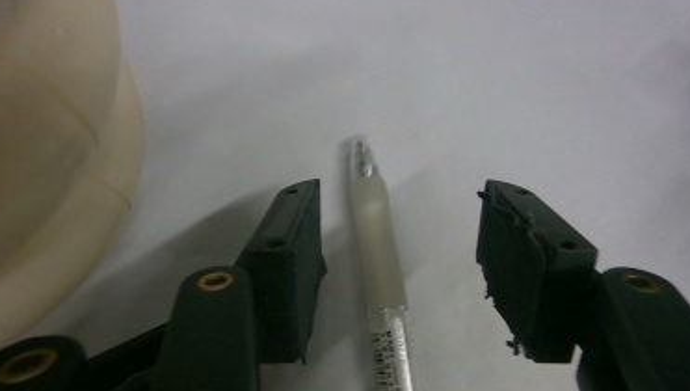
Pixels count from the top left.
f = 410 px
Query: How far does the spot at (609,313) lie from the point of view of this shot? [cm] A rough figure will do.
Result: 6 cm.
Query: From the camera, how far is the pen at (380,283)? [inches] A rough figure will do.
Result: 4 in.
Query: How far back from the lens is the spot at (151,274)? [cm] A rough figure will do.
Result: 10 cm.
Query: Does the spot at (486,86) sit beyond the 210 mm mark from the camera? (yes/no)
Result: No.
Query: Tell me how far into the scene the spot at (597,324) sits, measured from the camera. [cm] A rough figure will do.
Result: 6 cm.
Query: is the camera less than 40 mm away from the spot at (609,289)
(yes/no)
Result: No.
